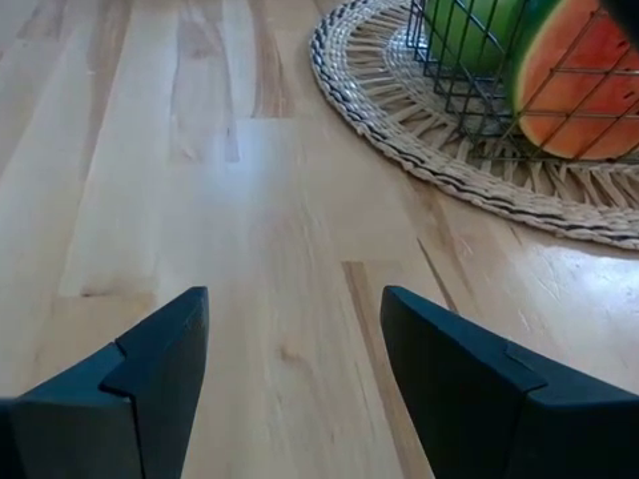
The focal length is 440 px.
Operator: With x increasing toward the image's left edge, which of the watermelon slice seen at (582, 139) or the green apple seen at (482, 55) has the larger x?
Robot: The green apple.
Operator: If sunlight bounced off a mirror at the green apple seen at (482, 55) and landed on the watermelon slice seen at (582, 139), which way in the frame would the reflected light travel, right or left?
Robot: Right.
